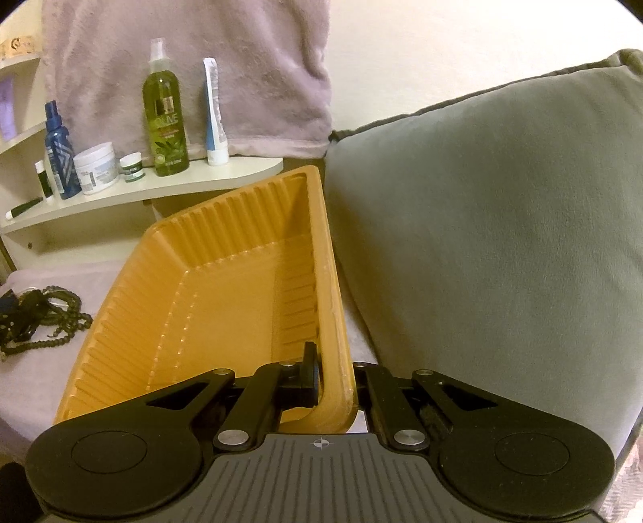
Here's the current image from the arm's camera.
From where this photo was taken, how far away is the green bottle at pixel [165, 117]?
28.2 centimetres.
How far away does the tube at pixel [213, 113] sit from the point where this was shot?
29.6 centimetres.
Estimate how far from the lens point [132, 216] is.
40.6 centimetres.
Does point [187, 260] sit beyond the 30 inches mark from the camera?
No.
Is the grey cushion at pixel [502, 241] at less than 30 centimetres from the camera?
Yes.
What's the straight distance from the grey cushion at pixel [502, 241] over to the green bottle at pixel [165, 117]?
35.8 centimetres.
